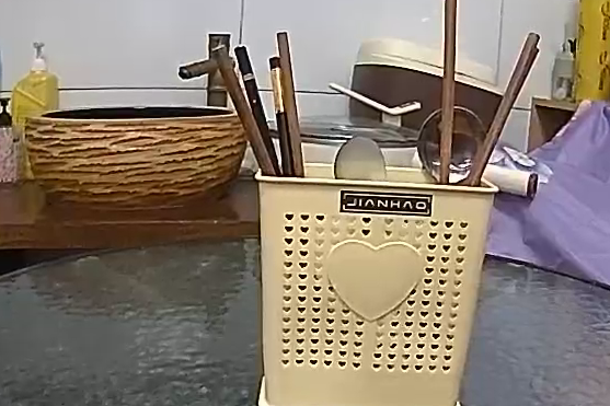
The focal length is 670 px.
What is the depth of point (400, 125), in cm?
112.3
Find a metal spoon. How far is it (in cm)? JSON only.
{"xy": [360, 159], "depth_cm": 39.4}
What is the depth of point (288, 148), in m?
0.438
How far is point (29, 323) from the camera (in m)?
0.567
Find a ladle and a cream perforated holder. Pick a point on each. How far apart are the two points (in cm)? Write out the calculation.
Ladle: at (458, 154), depth ≈ 43.9 cm
Cream perforated holder: at (371, 299), depth ≈ 40.7 cm
Gap across the image ≈ 11.5 cm
Depth gap = 43.9 - 40.7 = 3.2 cm
Distance = √(gap across the image² + depth gap²) = √(11.5² + 3.2²) = 11.9 cm
